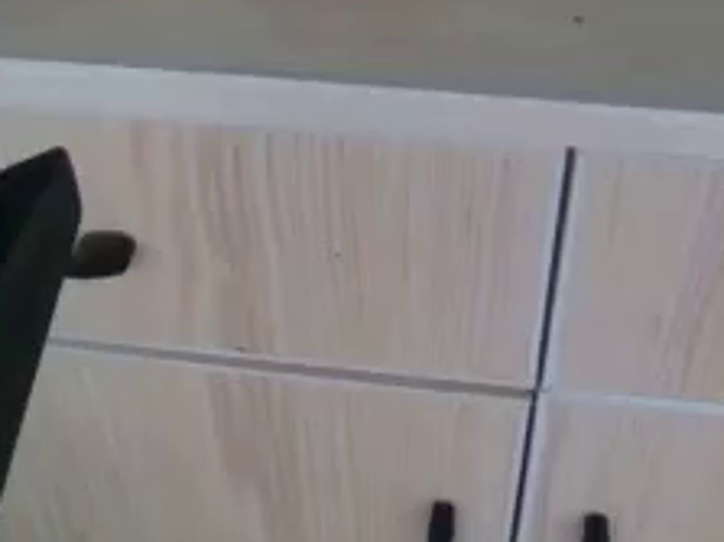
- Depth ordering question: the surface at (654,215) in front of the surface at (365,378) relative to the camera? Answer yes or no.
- Yes.
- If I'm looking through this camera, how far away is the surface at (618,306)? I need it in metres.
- About 0.382 meters.
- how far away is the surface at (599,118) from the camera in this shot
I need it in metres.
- About 0.342 meters.
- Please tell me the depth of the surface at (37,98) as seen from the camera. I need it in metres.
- About 0.372 meters.
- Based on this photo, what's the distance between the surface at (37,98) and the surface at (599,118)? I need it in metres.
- About 0.192 meters.
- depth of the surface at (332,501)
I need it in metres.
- About 0.511 meters.
